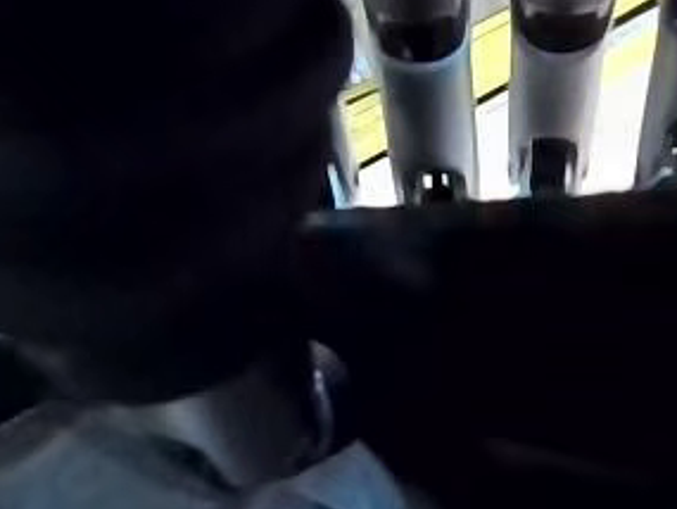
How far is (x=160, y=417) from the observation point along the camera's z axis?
8.8 centimetres

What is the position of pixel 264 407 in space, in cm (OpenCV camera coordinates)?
(-0.9, 1.9, 9.0)

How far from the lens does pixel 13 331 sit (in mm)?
78

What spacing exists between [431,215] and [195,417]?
0.036 meters

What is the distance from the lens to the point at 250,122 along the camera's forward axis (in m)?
0.067

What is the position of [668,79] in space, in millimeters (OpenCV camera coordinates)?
(53, -28, 118)

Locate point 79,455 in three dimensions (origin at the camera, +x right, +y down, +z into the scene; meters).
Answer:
(-0.051, 0.040, 0.154)

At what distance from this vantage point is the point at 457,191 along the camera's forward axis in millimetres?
127

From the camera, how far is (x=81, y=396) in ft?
0.286

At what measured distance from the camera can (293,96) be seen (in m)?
0.068

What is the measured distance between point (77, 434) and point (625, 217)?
0.129 metres

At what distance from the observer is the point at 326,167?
0.081m

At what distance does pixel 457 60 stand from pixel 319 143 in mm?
49

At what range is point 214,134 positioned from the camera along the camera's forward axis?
66 mm

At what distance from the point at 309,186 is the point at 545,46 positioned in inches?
2.51

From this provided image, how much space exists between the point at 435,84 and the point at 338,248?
0.041 meters

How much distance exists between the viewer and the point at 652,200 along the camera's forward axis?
0.223 ft

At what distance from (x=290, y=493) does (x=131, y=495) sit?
3.5cm
